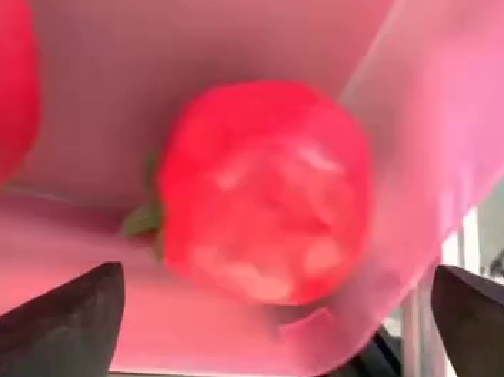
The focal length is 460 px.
the red strawberry-like toy grip opening: 6 cm.
